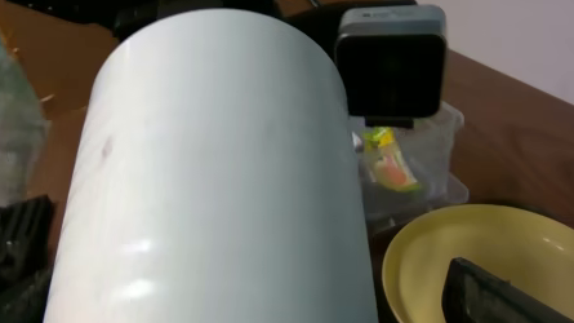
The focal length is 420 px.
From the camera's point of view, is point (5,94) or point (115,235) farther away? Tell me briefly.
Point (5,94).
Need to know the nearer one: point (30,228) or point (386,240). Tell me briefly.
Point (386,240), it seems.
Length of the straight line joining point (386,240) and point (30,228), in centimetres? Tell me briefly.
Close to 47.2 cm.
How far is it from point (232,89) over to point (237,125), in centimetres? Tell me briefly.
About 0.9 cm apart.
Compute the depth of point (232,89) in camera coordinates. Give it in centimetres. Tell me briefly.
Around 8.8 cm.
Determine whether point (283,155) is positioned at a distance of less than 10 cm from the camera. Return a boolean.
true
